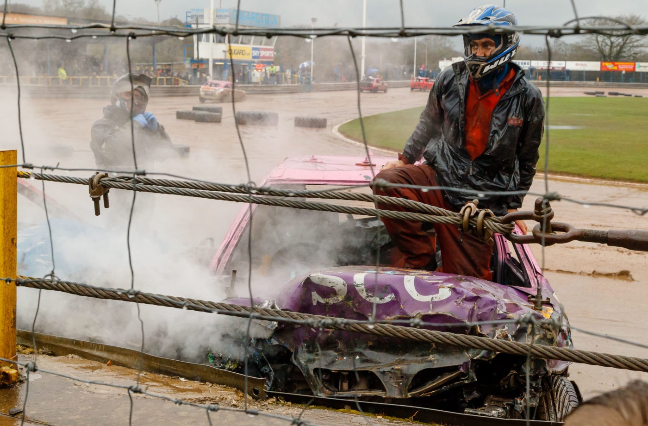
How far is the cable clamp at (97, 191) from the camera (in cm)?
265.2
